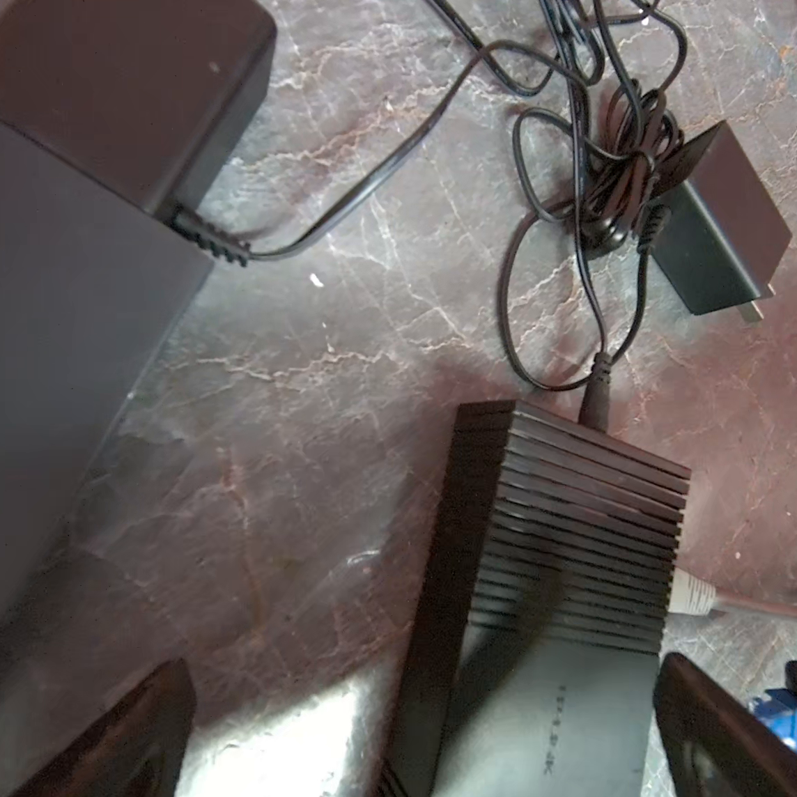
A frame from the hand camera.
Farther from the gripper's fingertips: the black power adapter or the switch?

the black power adapter

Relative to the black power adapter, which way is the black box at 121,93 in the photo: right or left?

left

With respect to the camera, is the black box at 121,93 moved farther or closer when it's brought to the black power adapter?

farther

